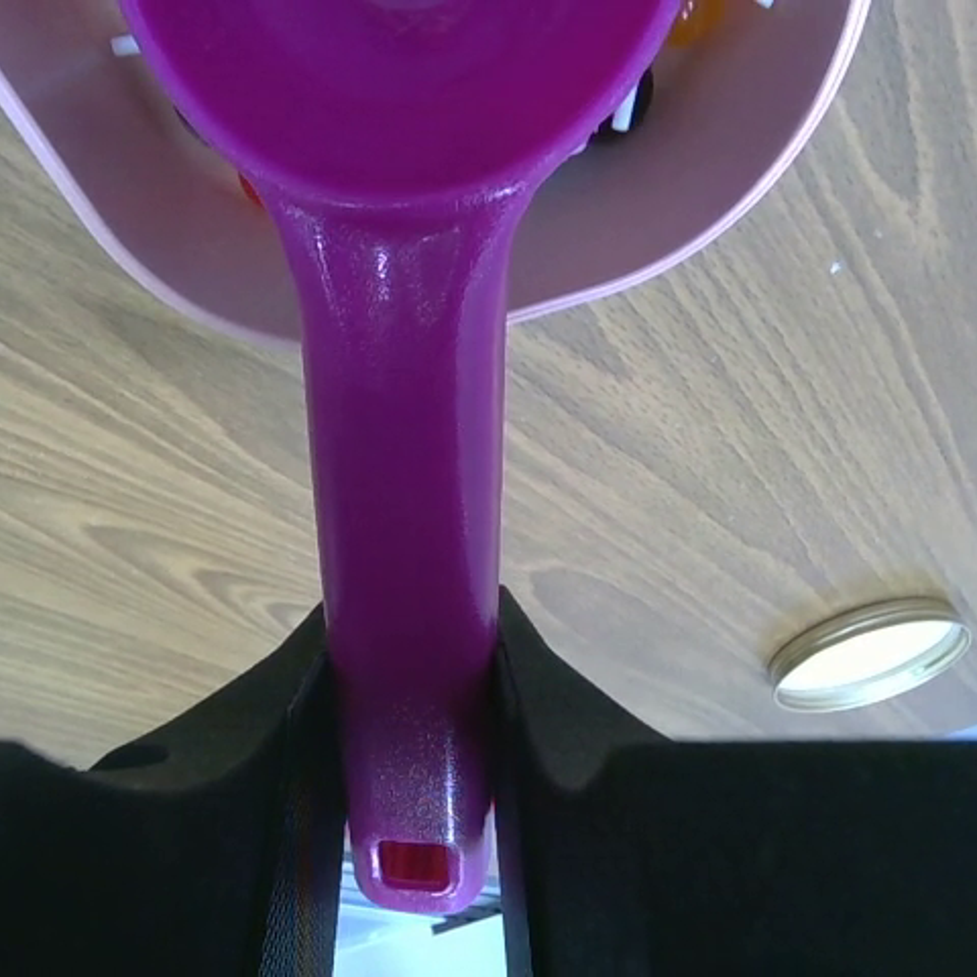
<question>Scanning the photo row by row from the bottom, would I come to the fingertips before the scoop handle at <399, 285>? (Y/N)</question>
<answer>Y</answer>
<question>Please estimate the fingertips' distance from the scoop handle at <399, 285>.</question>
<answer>0.075m</answer>
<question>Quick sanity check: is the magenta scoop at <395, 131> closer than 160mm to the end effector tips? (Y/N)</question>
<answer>Y</answer>
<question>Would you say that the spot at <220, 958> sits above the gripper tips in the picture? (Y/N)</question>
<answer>N</answer>
